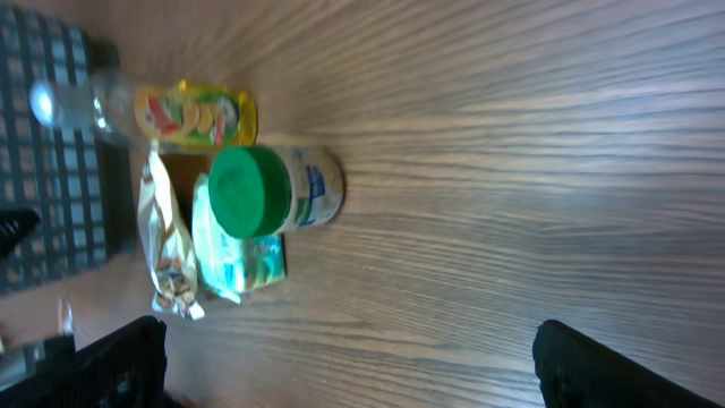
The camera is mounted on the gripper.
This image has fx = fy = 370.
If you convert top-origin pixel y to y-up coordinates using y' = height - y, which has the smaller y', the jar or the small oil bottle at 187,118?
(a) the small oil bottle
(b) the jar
(b) the jar
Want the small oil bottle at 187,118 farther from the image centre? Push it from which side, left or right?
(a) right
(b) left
(a) right
